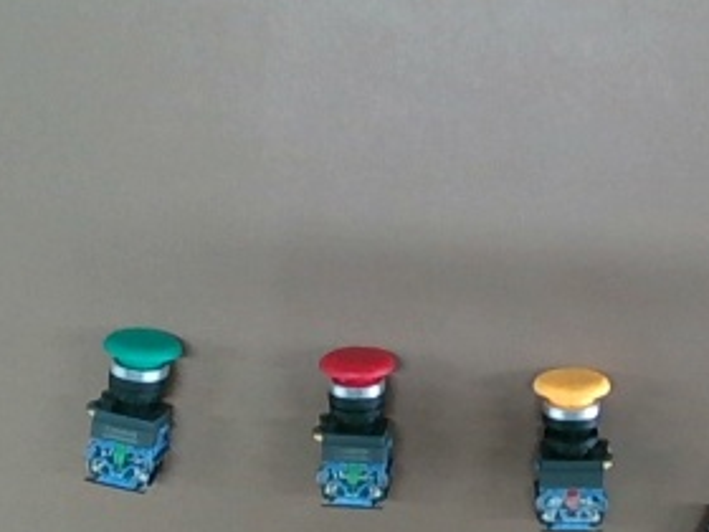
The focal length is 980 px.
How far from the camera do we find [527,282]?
504 mm

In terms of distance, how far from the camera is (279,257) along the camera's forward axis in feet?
1.707

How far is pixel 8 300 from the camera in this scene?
1.787ft

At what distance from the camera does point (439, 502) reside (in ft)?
1.740

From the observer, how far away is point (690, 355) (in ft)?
1.634

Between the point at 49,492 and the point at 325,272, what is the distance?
197 mm

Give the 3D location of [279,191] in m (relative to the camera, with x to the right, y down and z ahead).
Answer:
(-0.037, -0.039, 0.514)

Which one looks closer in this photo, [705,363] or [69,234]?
[705,363]

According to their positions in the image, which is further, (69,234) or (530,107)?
(69,234)

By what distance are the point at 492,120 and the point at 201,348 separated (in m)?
0.195

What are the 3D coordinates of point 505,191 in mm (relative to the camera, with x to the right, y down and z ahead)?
(78, -38, 498)

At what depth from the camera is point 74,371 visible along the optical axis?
21.50 inches

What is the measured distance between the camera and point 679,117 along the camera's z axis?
1.572ft

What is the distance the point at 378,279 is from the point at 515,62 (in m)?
0.132

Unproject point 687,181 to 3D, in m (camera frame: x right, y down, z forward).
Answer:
(0.170, -0.043, 0.484)

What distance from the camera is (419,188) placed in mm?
504

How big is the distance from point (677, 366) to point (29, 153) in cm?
35.6

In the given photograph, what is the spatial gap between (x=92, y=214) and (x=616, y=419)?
0.970ft

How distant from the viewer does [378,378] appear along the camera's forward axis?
49.5 cm

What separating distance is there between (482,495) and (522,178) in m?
0.172
